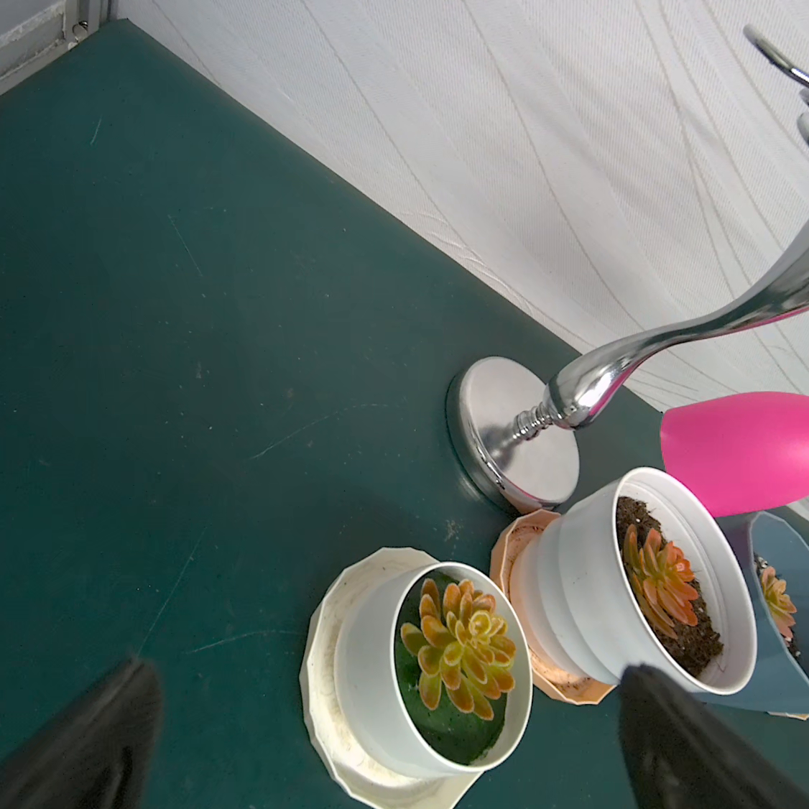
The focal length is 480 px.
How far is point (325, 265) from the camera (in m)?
0.430
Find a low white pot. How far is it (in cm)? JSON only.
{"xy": [365, 657], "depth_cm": 23.8}
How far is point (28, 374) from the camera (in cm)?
26.6
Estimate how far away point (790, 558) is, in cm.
41.1
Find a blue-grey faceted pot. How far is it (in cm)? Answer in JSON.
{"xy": [787, 692], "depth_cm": 32.9}
